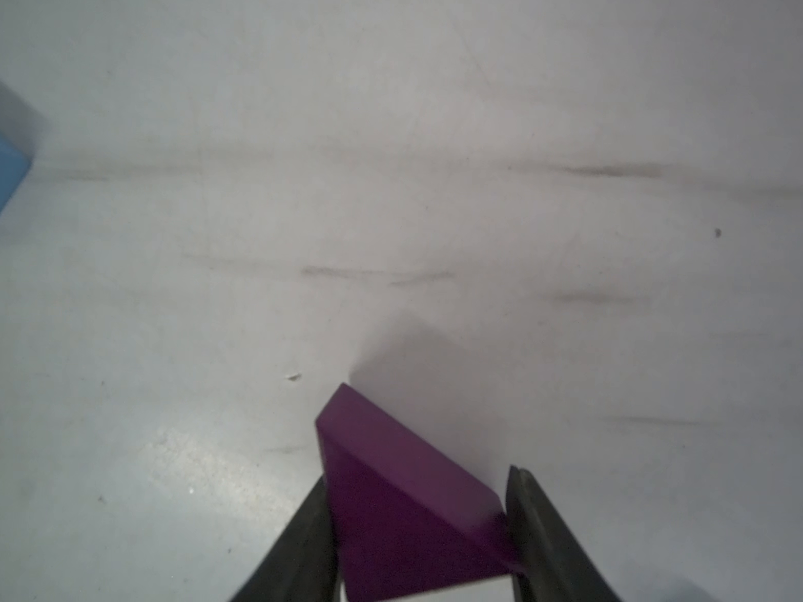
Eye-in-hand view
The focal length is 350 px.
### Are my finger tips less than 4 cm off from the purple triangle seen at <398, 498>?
yes

